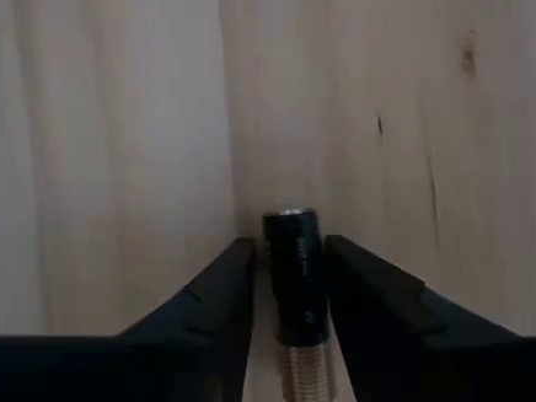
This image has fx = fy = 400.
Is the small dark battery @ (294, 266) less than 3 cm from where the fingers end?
Yes.
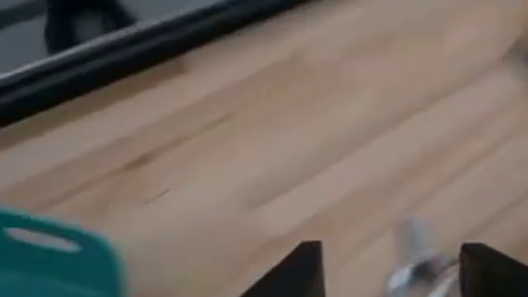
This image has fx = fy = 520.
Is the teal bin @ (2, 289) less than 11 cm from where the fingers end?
No.
